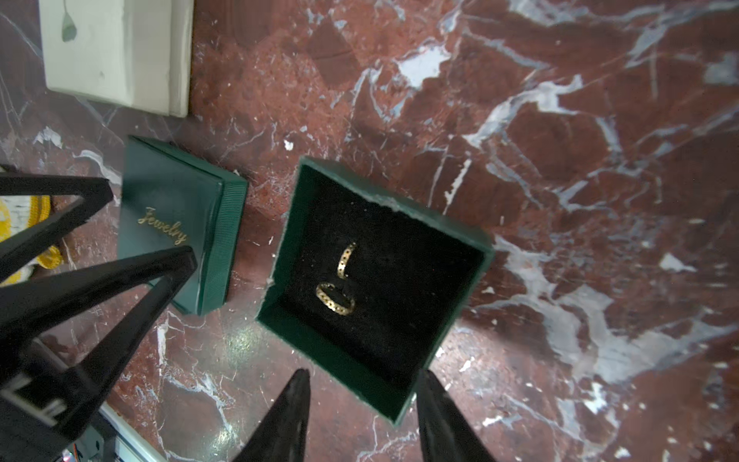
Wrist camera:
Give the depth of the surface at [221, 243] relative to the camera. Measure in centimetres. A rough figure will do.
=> 16 centimetres
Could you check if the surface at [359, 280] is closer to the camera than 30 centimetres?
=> yes
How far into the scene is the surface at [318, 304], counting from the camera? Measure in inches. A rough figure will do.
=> 5 inches
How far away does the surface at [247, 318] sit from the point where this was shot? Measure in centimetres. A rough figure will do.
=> 18 centimetres
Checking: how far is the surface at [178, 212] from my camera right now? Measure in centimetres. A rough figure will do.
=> 16 centimetres
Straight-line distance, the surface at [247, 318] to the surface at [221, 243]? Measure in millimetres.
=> 53 millimetres
